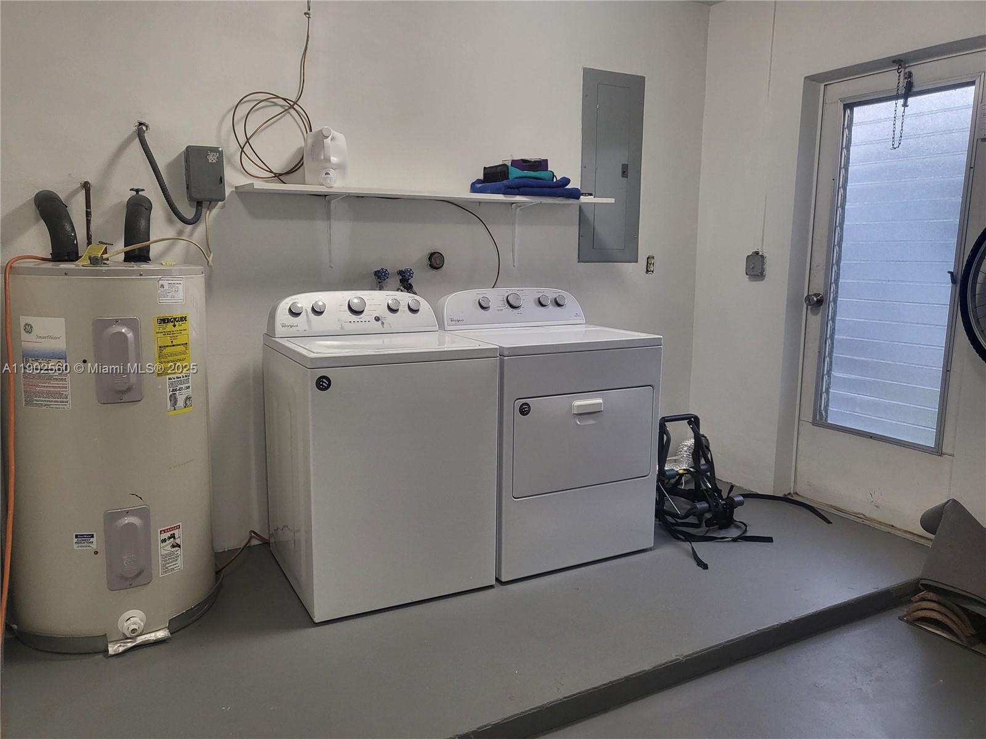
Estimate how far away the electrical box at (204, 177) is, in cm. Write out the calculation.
Edge pixels: (205, 146), (205, 203)
Actual size ≈ 22.1 cm
Apparent size = 203 − 146 = 57 px
Focal length ≈ 740 px
Depth = focal length × actual size / apparent size = 740 × 22.1 / 57 = 286.9 cm
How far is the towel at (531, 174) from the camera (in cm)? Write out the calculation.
Edge pixels: (508, 172), (554, 174)
Actual size ≈ 20.9 cm
Apparent size = √((554 − 508)² + (174 − 172)²) = 46 px
Depth = focal length × actual size / apparent size = 740 × 20.9 / 46 = 336.2 cm
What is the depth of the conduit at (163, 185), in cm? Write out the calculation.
Edge pixels: (135, 127), (201, 220)
Actual size ≈ 42.8 cm
Apparent size = √((201 − 135)² + (220 − 127)²) = 114 px
Depth = focal length × actual size / apparent size = 740 × 42.8 / 114 = 277.8 cm
